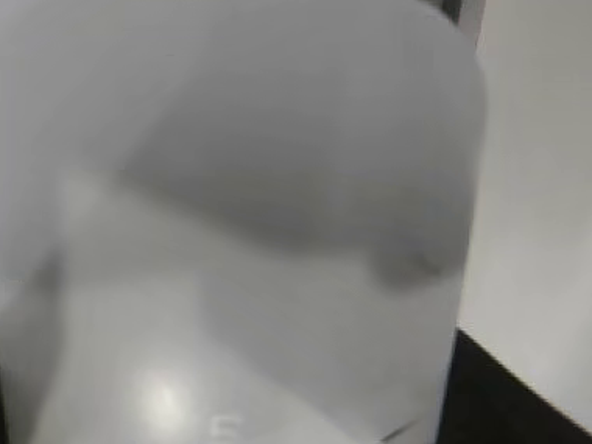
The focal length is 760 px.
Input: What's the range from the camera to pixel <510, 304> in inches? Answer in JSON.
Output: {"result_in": 8.5}
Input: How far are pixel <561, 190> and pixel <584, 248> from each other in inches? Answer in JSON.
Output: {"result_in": 0.8}
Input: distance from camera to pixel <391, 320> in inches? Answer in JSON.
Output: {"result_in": 4.2}
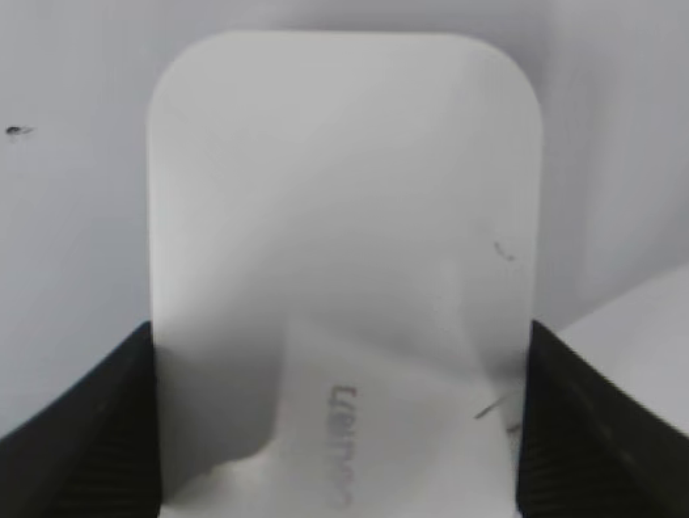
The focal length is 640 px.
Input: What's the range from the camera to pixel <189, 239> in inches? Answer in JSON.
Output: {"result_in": 4.1}
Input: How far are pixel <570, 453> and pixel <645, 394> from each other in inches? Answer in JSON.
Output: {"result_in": 2.2}
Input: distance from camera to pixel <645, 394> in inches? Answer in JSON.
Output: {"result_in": 5.3}
